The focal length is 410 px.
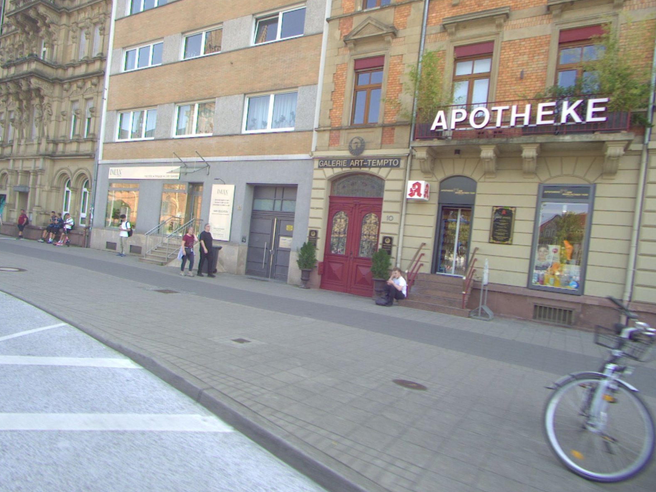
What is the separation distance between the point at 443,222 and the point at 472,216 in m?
1.14

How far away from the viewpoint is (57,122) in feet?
77.8

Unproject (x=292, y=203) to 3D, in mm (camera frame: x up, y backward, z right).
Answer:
(1568, -15871, -1385)

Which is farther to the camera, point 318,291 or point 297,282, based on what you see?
point 297,282

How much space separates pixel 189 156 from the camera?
18.0 m

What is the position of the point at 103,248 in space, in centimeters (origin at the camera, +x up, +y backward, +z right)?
(-16, -2083, -1156)

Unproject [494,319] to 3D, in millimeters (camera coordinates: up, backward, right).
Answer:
(-1909, -11014, 4482)

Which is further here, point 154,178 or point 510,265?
point 154,178

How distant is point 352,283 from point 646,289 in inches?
309

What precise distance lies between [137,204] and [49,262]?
432 inches

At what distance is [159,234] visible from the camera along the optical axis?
670 inches

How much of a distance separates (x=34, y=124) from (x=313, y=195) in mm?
20288

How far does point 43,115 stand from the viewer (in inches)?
940

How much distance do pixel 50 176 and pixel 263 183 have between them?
15729 millimetres

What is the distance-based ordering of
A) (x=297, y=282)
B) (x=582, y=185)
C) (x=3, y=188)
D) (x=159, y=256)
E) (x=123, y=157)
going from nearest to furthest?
(x=582, y=185) → (x=297, y=282) → (x=159, y=256) → (x=123, y=157) → (x=3, y=188)

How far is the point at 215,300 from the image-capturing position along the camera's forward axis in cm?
942

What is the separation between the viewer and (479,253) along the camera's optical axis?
11.7m

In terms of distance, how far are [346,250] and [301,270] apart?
66.1 inches

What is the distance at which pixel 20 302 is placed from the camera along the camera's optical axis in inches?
263

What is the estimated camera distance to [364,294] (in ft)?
44.7

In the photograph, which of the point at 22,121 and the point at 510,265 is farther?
the point at 22,121

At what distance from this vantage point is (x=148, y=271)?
45.0 feet

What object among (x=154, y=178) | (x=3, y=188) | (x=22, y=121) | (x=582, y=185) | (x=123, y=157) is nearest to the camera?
(x=582, y=185)
